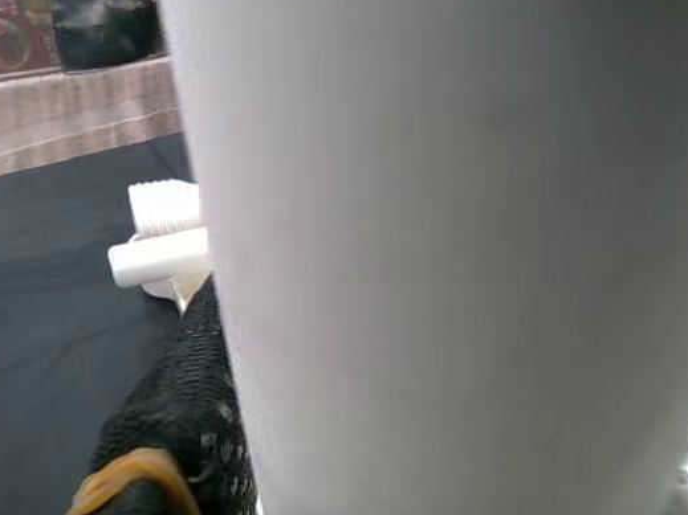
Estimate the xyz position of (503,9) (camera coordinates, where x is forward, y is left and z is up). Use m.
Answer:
(0.042, -0.012, 0.019)

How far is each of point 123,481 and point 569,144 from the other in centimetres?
6.0

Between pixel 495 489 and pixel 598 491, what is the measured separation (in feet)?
0.044

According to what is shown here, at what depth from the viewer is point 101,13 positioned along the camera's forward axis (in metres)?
0.879

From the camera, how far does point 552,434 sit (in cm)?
6.2

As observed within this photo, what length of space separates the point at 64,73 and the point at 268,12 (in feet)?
3.360

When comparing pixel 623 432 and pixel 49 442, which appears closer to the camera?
pixel 623 432

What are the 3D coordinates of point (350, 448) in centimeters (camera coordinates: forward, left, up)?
(6.6, -0.1, -2.3)

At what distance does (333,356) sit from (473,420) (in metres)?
0.017

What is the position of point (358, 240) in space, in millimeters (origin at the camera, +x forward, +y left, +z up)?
(53, -1, 2)

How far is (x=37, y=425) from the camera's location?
0.275 meters

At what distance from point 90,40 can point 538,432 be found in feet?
3.345

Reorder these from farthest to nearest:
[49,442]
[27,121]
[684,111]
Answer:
[27,121] > [49,442] > [684,111]

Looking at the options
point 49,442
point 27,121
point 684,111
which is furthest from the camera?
point 27,121

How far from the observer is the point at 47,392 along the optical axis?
29.4cm

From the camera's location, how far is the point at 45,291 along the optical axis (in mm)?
379

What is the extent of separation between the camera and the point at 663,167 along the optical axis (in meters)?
0.047

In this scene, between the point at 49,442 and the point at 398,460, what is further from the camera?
the point at 49,442

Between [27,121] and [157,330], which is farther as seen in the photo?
[27,121]

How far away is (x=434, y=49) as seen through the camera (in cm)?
4.4

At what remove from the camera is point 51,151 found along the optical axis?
3.125 ft

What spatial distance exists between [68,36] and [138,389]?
98.8cm

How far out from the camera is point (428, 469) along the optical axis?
0.214ft
